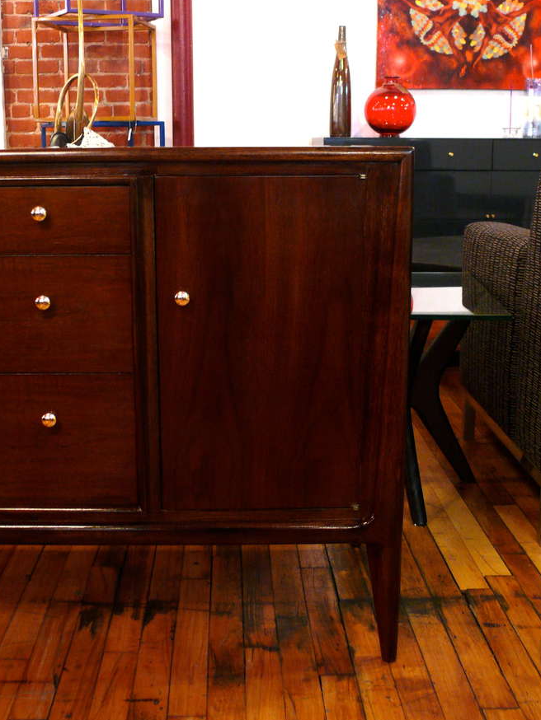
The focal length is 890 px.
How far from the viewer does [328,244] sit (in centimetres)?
164

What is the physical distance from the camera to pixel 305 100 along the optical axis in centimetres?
465

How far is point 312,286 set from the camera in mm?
1663

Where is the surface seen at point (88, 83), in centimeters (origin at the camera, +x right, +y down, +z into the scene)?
(-95, -145, 460)

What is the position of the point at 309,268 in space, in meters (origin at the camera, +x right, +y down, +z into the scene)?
(0.07, -0.17, 1.65)

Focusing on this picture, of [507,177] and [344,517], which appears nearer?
[344,517]

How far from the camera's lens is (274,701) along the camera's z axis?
1639 mm

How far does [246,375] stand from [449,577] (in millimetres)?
800

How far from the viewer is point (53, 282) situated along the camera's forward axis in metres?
1.66

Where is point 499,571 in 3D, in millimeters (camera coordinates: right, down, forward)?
(550, 508, 2156)

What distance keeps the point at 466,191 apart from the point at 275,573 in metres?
2.60

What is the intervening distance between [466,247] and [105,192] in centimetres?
166

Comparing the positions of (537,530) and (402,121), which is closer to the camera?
(537,530)

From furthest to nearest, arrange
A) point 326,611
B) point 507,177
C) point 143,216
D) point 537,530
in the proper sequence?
point 507,177 → point 537,530 → point 326,611 → point 143,216

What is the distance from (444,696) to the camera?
5.44 ft

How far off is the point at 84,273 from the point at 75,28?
331cm

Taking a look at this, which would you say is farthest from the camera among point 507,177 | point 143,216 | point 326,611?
point 507,177

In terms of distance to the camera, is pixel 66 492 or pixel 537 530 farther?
pixel 537 530

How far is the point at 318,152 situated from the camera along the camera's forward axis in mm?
1583

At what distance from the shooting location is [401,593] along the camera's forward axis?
205cm

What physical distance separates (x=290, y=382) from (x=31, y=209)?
1.92 feet

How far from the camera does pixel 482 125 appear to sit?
473 cm

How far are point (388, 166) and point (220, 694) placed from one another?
1.02 meters
